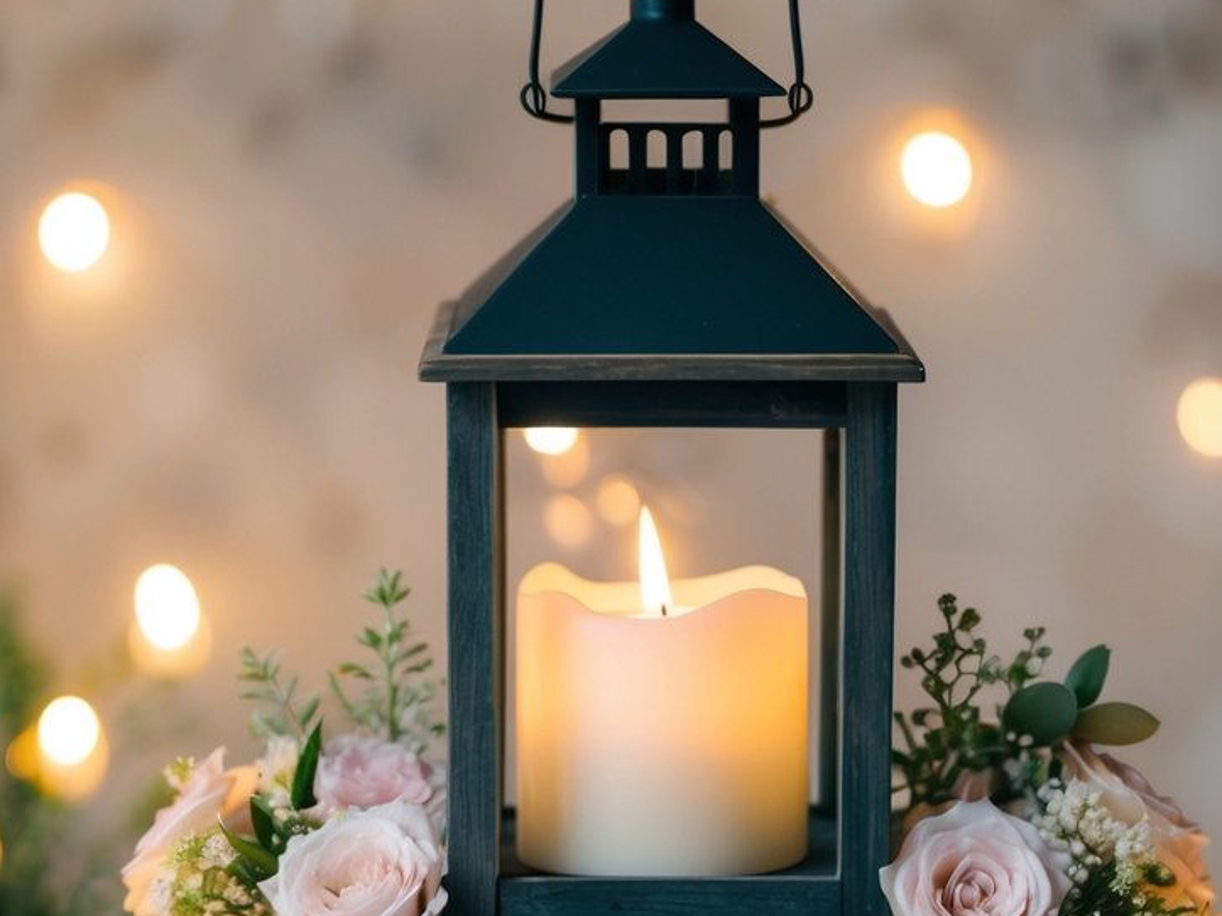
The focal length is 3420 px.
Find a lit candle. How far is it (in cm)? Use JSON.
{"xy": [661, 722], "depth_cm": 116.7}
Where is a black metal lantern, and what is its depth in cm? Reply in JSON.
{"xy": [668, 359], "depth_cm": 112.7}
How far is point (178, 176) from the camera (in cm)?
160.0
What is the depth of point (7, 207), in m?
1.60
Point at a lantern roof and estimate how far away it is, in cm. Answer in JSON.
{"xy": [665, 301], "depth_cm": 114.2}
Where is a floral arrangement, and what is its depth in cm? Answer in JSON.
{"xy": [305, 827], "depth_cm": 120.3}
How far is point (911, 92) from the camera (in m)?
1.61
